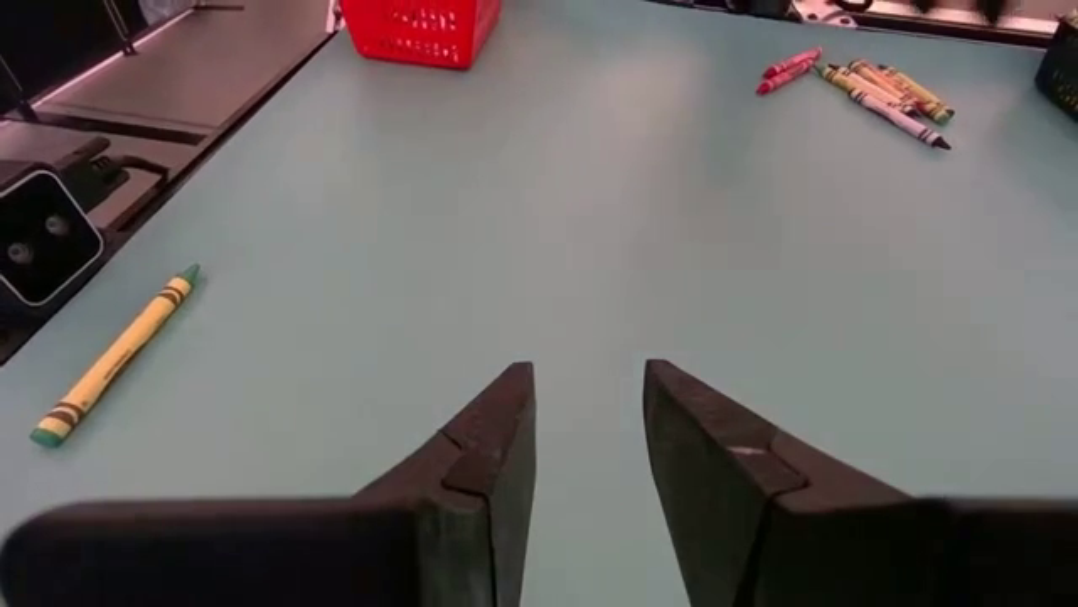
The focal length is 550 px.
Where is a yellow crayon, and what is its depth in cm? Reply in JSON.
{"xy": [73, 407], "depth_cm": 19.1}
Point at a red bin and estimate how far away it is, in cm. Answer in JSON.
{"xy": [428, 32], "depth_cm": 39.5}
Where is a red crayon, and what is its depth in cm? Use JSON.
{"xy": [811, 56], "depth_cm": 47.2}
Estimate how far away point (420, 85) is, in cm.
39.9
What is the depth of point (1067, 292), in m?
0.289
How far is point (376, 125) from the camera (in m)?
0.354
